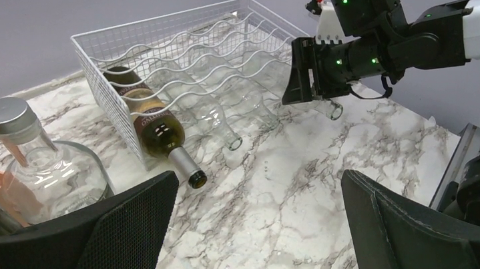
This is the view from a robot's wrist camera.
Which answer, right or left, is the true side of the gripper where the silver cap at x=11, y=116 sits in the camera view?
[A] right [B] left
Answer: [B]
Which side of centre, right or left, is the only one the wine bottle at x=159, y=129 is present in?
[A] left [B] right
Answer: [A]
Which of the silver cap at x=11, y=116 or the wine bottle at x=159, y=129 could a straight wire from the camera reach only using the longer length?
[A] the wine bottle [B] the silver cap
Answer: [A]
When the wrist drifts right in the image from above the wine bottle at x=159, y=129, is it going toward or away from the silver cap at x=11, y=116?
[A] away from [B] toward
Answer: [A]
